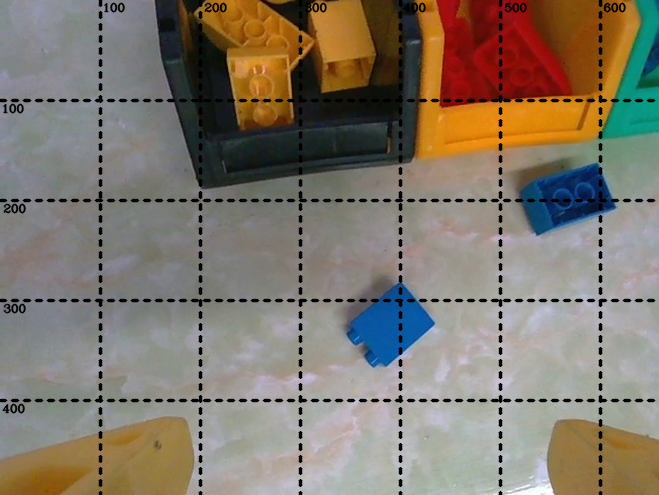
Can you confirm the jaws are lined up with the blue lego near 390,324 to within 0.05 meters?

No.

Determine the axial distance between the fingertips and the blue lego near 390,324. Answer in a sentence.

The axial distance from the jaws to the blue lego near 390,324 is 0.138 meters.

